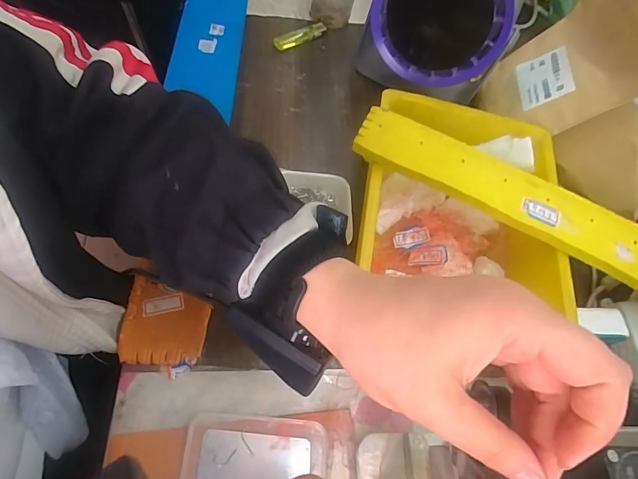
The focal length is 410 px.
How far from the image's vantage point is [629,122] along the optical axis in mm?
410

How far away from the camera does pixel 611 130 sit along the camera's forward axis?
41.9 centimetres

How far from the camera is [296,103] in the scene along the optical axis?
50.9 cm

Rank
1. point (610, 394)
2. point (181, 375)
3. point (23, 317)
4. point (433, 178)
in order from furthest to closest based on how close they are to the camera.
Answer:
point (433, 178) > point (181, 375) > point (23, 317) > point (610, 394)

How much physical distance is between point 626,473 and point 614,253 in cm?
18.2

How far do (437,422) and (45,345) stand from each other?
0.831 feet

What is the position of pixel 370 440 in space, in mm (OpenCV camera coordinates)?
(39, 156, 327)

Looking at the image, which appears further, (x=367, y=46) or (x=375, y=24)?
(x=367, y=46)

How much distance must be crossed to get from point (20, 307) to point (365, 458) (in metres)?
0.265

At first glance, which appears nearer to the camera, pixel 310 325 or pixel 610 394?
pixel 610 394

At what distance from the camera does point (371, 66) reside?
1.768 feet

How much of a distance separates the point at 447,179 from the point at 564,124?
6.66 inches

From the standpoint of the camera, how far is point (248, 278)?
0.710 feet

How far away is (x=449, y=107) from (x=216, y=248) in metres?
0.329

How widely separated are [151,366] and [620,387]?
1.006 ft

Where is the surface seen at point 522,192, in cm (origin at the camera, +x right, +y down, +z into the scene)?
(17.9, -4.3, 37.7)

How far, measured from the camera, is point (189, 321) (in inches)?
13.60

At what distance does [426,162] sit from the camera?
0.379 metres

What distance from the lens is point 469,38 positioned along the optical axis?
1.806 feet

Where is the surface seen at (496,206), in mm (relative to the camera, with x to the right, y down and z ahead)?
(153, -29, 369)

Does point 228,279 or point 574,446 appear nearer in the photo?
point 574,446

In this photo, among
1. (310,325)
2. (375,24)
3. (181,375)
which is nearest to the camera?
(310,325)

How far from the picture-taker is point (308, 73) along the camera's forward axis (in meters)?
0.537
